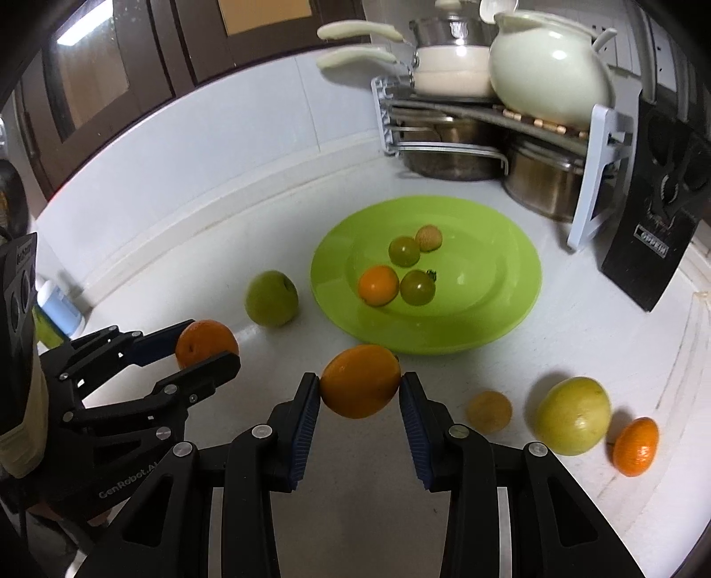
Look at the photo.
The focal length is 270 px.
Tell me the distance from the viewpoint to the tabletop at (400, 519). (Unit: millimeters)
124

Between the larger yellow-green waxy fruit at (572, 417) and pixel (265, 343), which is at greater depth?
pixel (265, 343)

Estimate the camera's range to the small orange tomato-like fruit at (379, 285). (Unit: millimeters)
212

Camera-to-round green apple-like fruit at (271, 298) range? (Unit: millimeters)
215

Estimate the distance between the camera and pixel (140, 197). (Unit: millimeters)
337

